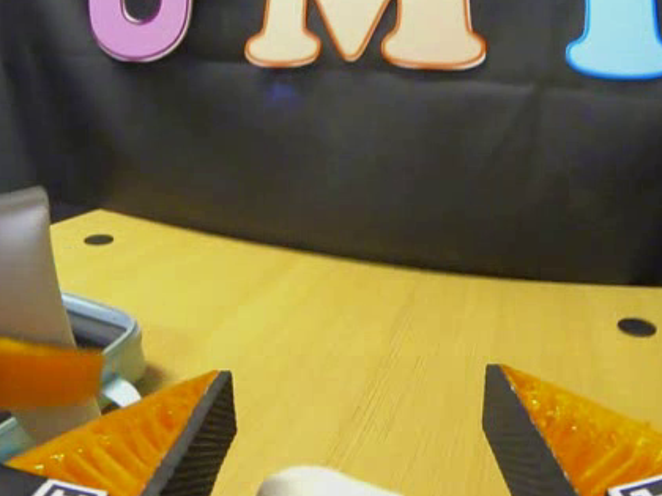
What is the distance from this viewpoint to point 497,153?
70.4 cm

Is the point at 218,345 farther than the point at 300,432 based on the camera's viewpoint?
Yes

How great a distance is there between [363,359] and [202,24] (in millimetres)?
644

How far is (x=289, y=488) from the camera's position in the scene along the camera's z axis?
190 millimetres

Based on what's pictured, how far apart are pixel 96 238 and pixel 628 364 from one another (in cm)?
85.8

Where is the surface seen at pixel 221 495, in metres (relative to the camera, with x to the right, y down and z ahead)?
(-0.092, 0.238, 0.367)

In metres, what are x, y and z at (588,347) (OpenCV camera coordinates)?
(0.316, 0.156, 0.567)

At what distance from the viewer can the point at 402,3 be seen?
659 mm

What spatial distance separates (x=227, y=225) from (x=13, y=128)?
0.592 m

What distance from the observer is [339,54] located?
2.331ft

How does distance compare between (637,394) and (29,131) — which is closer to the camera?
(637,394)

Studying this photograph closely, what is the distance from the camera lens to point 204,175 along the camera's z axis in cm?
85.4

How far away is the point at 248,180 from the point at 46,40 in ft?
1.860

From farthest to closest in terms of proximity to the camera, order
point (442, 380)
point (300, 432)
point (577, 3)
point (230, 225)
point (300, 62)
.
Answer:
1. point (230, 225)
2. point (300, 62)
3. point (577, 3)
4. point (442, 380)
5. point (300, 432)

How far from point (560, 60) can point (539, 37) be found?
0.050 metres

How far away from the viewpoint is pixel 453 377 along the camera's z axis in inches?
21.03

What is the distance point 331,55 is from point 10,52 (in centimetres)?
76.3

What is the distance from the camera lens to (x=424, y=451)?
16.80 inches

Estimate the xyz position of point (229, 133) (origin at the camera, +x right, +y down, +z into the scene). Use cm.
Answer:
(-17.2, -21.2, 80.8)

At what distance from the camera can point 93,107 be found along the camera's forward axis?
2.840ft

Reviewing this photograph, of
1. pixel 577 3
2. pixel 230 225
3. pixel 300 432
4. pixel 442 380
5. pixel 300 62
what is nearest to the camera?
pixel 300 432

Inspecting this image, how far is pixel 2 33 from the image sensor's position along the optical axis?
872 mm
